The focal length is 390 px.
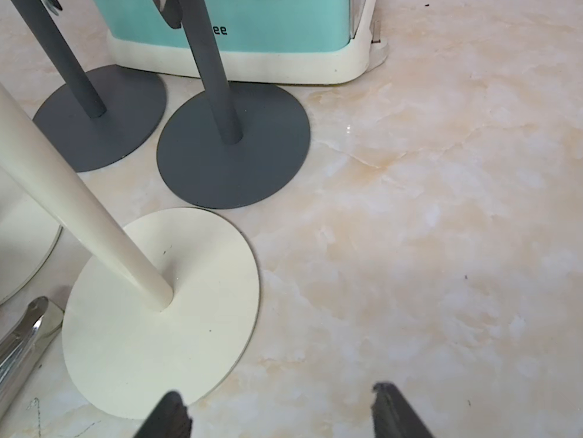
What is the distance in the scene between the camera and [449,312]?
0.855 ft

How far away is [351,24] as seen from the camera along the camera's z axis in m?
0.323

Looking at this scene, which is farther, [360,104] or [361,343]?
[360,104]

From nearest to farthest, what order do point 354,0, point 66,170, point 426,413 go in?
point 66,170
point 426,413
point 354,0

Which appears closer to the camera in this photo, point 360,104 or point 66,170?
point 66,170

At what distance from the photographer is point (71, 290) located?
0.978 ft

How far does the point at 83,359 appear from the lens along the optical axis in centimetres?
26.7

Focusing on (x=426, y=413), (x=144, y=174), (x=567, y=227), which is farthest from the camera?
(x=144, y=174)

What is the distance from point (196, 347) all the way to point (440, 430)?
0.152 m

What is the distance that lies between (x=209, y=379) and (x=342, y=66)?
9.96 inches

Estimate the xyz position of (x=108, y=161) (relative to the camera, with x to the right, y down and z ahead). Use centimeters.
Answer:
(-16.8, -5.0, 35.5)

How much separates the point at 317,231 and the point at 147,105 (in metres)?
0.219

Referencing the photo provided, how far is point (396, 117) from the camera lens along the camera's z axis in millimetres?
347

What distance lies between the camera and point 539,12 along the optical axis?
1.300 feet

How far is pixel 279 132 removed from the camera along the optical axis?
0.348 metres

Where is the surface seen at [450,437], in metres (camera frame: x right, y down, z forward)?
(0.086, 0.109, 0.228)

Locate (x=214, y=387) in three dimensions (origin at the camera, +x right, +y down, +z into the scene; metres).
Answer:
(-0.048, 0.096, 0.252)

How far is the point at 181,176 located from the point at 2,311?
162mm

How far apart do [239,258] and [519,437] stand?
193 millimetres

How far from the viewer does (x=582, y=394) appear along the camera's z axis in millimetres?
232

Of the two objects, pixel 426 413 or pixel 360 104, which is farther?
pixel 360 104

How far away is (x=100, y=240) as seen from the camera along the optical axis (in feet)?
0.658

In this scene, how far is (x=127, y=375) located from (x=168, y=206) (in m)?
0.123
